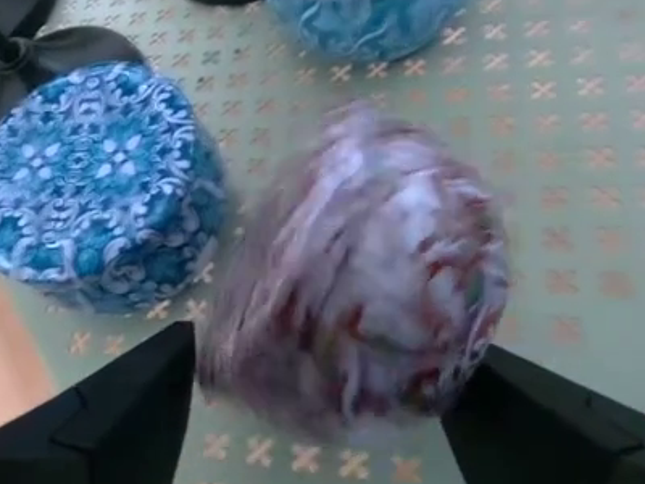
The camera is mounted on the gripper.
how far between the speckled pink puck at [360, 299] and pixel [150, 320]
[centimetres] 8.1 cm.
the depth at pixel [118, 291] in centimetres? 11.4 cm.
If I'm looking through this camera, how far away is the speckled pink puck at [360, 299] in centimetres? 7.1 cm.
Less than 20 cm from the camera: is that where pixel [68, 329] is? Return a boolean. True
Please tell me the depth of pixel [150, 320] as seen from the camera. [centimetres] 13.4 cm.
Going by depth from the camera, is pixel [516, 441] the nearer one relative to pixel [336, 23]? Return a boolean. True
